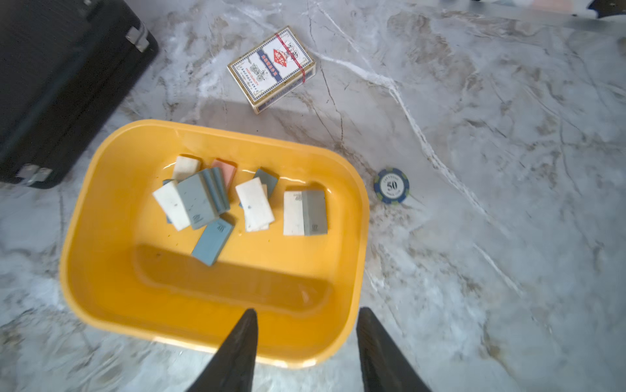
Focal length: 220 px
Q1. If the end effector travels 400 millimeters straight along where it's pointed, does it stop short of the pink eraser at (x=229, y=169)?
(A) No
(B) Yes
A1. A

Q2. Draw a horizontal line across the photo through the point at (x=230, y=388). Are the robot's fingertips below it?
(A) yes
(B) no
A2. B

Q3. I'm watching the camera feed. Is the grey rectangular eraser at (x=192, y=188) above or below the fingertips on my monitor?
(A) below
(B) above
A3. B

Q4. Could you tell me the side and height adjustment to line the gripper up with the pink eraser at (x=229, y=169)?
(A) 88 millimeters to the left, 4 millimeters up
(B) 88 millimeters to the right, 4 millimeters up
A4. A

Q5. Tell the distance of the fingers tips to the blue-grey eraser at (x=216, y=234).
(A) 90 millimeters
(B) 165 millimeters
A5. B

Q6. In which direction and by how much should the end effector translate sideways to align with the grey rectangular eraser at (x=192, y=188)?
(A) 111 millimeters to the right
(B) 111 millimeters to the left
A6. B

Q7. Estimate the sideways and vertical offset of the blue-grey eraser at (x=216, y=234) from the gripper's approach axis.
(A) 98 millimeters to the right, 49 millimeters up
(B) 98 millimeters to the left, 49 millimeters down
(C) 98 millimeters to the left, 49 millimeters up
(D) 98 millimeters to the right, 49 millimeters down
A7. B

